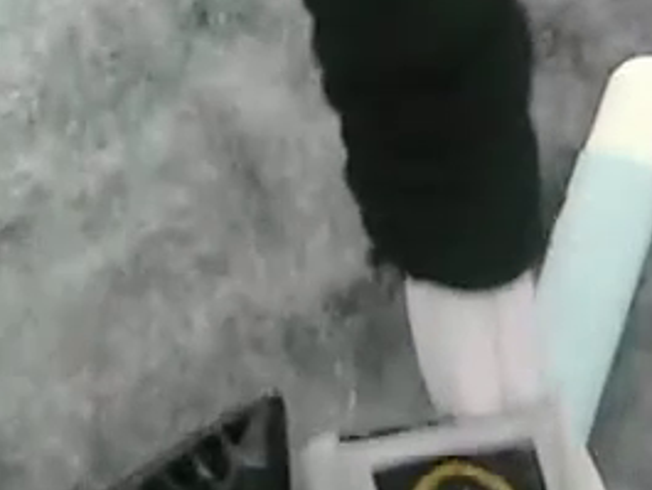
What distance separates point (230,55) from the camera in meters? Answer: Point (230,55) sits about 0.150 m away.
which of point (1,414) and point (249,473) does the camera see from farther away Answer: Point (1,414) is more distant.
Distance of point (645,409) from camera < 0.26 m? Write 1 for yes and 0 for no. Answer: 1
